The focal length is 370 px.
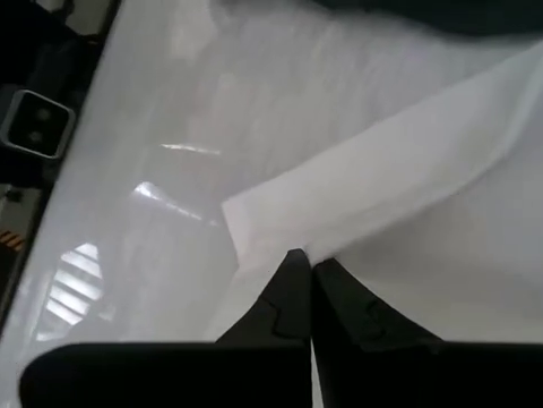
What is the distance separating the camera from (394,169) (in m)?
0.19

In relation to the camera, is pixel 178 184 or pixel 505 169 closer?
pixel 505 169

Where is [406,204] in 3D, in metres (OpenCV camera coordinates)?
(0.069, 0.000, 0.186)

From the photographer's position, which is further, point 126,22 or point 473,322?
point 126,22

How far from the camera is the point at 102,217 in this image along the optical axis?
0.903 feet

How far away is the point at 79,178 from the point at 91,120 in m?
0.05

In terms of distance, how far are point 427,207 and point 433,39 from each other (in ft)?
0.31

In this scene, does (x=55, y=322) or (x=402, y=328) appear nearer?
(x=402, y=328)

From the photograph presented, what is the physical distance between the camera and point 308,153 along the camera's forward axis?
217 mm

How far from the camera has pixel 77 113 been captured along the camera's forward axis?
0.983 feet

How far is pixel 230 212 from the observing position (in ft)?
0.76

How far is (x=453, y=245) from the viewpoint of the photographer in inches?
6.86

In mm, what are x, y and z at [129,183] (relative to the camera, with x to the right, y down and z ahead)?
(-105, -15, 270)

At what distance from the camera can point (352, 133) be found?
20.8cm

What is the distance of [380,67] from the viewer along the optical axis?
0.682ft

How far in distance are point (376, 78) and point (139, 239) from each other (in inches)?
7.36

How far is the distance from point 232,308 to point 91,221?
0.14 meters
